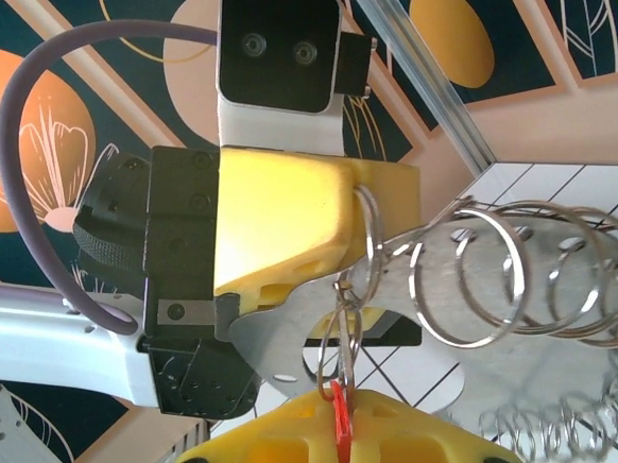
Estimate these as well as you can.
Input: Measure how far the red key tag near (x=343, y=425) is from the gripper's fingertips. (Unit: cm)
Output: 1.9 cm
